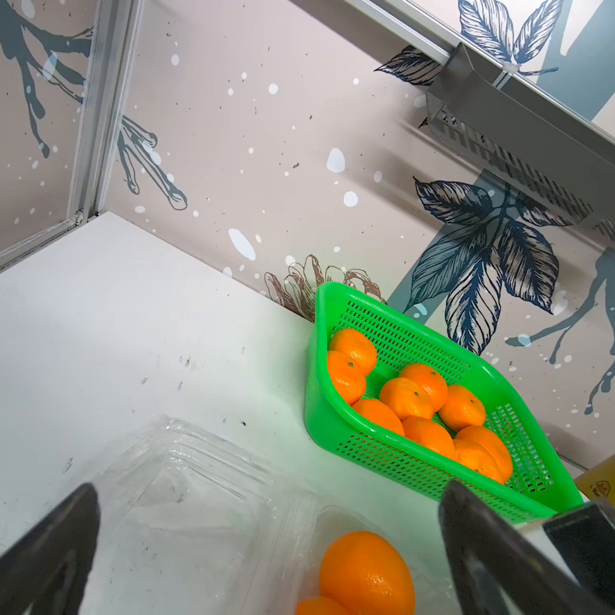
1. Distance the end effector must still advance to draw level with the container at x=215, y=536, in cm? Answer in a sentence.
Only counting the approach direction, the container at x=215, y=536 is forward of the fingertip plane by 12.0 centimetres.
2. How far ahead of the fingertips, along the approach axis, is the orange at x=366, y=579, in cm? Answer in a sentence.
Counting only the direction the gripper points, the orange at x=366, y=579 is ahead of the jaw tips by 8.3 centimetres.
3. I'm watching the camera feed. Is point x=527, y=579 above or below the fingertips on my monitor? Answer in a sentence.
In the image, point x=527, y=579 is below the fingertips.
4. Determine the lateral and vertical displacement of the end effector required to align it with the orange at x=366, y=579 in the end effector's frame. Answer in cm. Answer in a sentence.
To center the orange at x=366, y=579 on the tool axis, the gripper moves 7.7 centimetres to the right and 21.1 centimetres down.
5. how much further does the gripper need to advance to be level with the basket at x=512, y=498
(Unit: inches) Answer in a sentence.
The forward distance from the fingertips along the gripper's pointing direction to the basket at x=512, y=498 is 7.0 inches.
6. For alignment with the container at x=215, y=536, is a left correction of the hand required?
yep
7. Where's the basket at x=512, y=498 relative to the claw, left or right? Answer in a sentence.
In this image, the basket at x=512, y=498 sits on the gripper's right.
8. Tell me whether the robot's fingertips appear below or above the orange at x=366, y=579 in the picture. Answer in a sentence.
The robot's fingertips appear above the orange at x=366, y=579 in the picture.
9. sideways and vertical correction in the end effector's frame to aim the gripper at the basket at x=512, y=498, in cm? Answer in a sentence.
Aligning the claw with the basket at x=512, y=498 in the gripper's frame takes 26.5 centimetres to the right and 25.7 centimetres down.
